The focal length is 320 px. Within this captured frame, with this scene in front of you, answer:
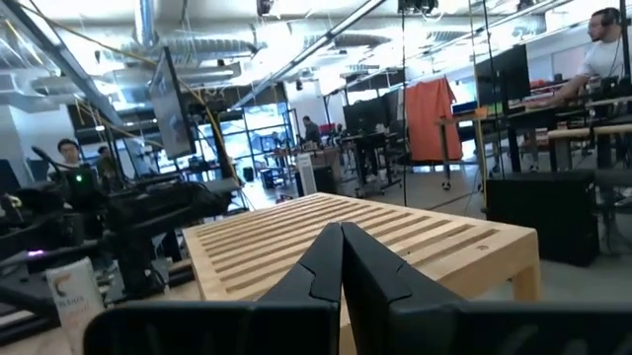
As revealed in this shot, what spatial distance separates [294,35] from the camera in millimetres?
4944

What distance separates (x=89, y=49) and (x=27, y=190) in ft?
14.31

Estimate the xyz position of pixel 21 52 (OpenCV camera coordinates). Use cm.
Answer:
(-359.8, -157.8, 388.4)

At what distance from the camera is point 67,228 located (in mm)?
526

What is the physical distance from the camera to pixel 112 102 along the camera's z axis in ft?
15.04

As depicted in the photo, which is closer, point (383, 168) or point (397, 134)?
point (397, 134)

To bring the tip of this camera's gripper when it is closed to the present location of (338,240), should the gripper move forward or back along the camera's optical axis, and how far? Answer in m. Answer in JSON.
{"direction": "back", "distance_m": 0.020}

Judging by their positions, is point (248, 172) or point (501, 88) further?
point (248, 172)

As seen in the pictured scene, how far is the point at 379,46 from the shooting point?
18.152 feet

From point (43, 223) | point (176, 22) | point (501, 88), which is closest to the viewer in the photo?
point (43, 223)

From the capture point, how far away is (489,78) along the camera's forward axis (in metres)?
2.86

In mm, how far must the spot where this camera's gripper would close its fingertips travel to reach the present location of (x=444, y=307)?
70

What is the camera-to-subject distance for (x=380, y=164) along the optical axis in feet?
18.09

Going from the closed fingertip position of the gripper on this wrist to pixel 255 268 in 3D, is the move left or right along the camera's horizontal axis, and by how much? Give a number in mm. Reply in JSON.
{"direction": "left", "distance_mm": 63}

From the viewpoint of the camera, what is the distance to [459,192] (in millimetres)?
4149

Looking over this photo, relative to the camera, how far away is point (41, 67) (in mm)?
4222

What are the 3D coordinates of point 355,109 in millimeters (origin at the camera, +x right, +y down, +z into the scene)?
(700, -1141, 5157)

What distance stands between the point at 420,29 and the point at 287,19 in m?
2.21

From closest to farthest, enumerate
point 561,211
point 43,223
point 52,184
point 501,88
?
point 43,223 → point 52,184 → point 561,211 → point 501,88

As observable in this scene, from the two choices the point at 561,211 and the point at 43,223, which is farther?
the point at 561,211

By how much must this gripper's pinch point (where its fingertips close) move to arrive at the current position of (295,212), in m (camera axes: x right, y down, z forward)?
(-0.037, 0.031, 0.377)

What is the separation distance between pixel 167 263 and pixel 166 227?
13.2 cm

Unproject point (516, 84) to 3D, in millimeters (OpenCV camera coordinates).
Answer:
(1738, -818, 2678)

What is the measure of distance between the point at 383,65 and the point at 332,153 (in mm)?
1806

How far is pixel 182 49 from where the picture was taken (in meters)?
4.58

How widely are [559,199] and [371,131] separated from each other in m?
3.34

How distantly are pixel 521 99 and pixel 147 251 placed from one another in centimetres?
307.9
